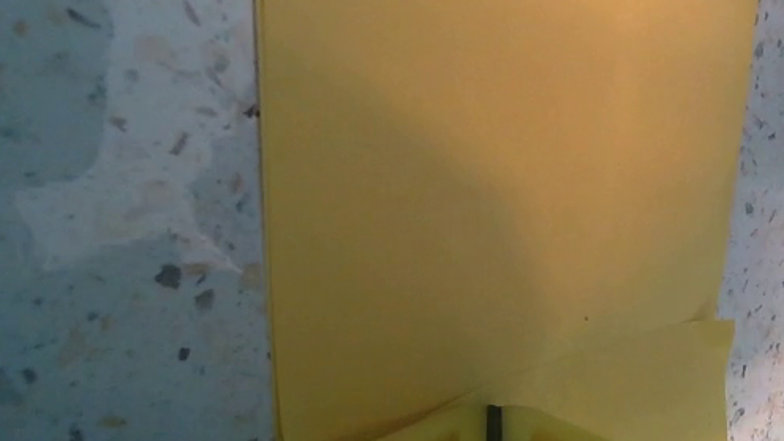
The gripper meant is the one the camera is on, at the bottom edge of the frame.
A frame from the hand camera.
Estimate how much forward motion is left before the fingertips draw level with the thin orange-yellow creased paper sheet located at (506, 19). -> 2.1 cm forward.
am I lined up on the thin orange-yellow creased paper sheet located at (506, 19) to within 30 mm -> no
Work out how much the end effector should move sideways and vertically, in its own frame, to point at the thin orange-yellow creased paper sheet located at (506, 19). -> 0.1 cm right, 5.8 cm up.
